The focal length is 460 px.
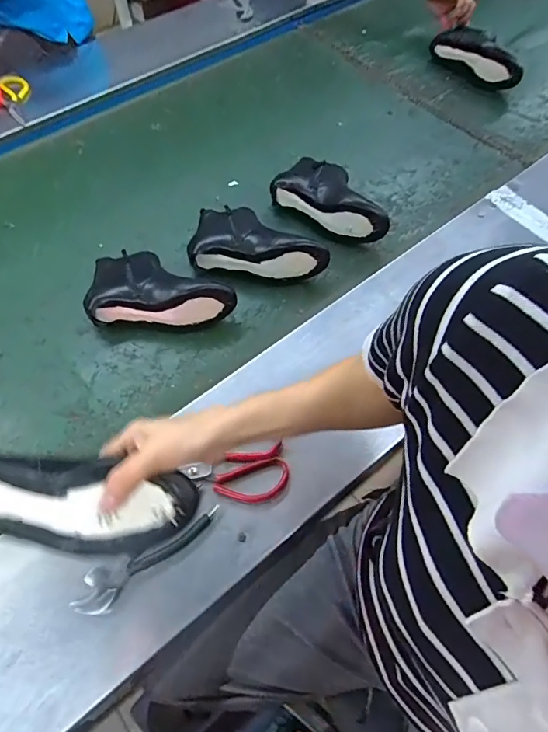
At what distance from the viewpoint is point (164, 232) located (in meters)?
0.864

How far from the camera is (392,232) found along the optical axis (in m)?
0.839

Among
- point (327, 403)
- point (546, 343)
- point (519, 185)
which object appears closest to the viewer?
point (546, 343)

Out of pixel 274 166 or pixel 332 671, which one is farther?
pixel 274 166

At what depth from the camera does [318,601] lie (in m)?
0.563

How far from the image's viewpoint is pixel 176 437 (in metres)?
0.396

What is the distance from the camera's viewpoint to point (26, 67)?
1.099 m

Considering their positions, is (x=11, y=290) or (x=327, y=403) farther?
(x=11, y=290)

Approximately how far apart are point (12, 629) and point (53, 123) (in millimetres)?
971

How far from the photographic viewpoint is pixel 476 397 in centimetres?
22.4

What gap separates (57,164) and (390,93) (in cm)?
76.8

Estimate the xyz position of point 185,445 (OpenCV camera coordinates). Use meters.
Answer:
(-0.077, 0.069, 0.397)

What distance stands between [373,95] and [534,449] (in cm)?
109.0

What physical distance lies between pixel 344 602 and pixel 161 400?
1.239 ft

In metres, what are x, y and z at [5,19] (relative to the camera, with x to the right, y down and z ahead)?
(-0.642, -0.826, 1.087)

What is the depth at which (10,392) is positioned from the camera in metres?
0.696

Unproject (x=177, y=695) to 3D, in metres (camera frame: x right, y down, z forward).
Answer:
(-0.122, 0.414, 0.573)

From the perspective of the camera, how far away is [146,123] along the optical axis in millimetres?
1023

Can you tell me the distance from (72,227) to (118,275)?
0.218 m

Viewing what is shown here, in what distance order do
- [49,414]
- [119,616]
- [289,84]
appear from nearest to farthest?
[119,616] → [49,414] → [289,84]

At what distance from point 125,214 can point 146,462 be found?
0.636 meters

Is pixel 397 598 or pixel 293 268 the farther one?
pixel 293 268

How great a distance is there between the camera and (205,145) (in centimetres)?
98.4
